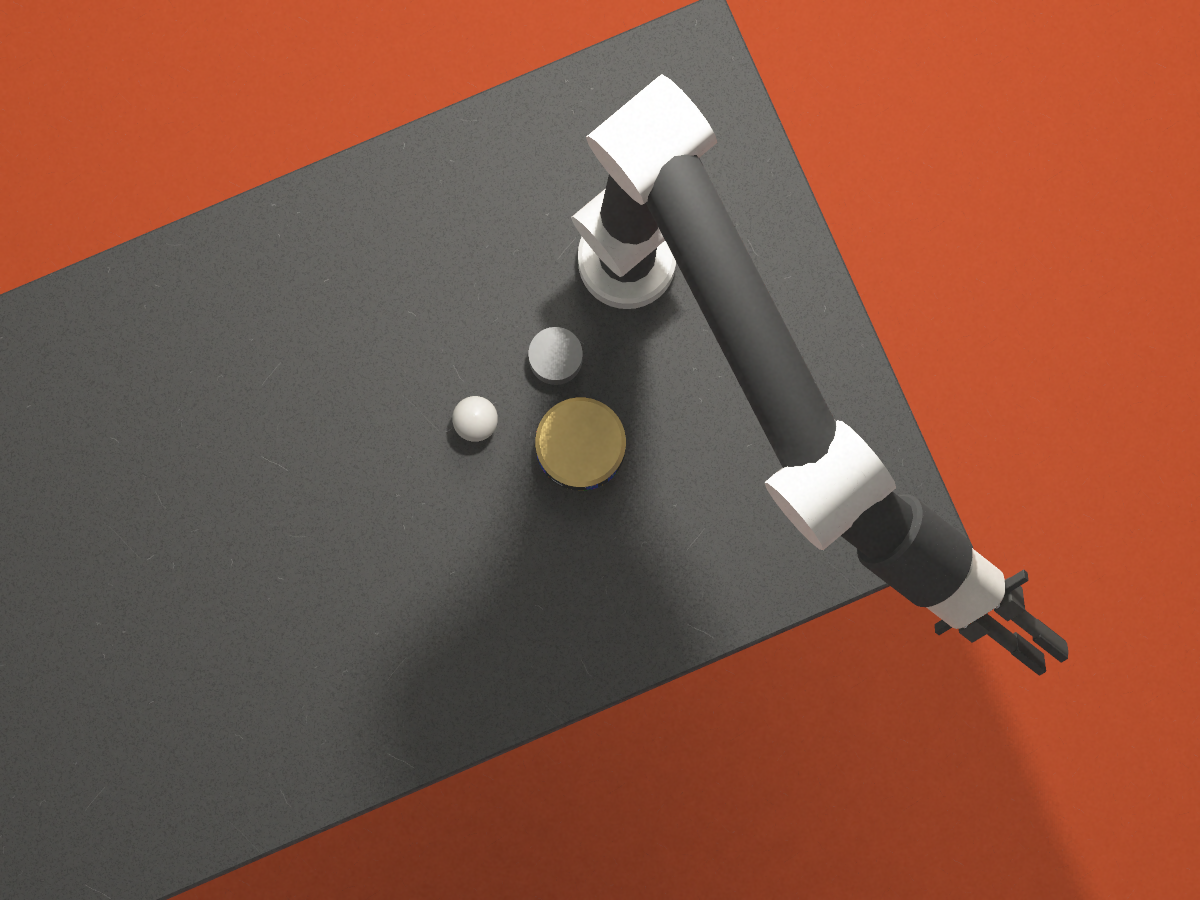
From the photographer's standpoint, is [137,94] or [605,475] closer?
[605,475]

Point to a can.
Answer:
(580, 444)

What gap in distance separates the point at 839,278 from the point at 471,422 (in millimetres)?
380

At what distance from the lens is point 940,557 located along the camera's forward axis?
290.5 centimetres

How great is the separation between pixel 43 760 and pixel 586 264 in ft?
2.260

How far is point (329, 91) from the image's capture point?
4.314 metres

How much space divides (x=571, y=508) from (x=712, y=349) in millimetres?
203

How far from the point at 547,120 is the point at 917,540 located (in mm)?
758

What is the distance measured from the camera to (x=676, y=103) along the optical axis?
285.0 cm

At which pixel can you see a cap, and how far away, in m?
(555, 355), 3.405 m

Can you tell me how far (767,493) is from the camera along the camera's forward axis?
341.4 cm

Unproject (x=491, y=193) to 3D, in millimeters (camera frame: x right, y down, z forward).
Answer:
(-104, -245, 3456)

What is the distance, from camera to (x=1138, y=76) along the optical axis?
4319 millimetres

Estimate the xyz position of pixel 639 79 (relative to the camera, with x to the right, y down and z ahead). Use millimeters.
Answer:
(38, -356, 3473)

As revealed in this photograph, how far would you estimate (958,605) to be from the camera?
294.8 cm

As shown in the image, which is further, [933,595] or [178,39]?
[178,39]

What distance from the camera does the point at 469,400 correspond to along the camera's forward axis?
339.0 cm

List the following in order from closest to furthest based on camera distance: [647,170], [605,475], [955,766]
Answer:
[647,170], [605,475], [955,766]

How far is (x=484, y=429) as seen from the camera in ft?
11.107
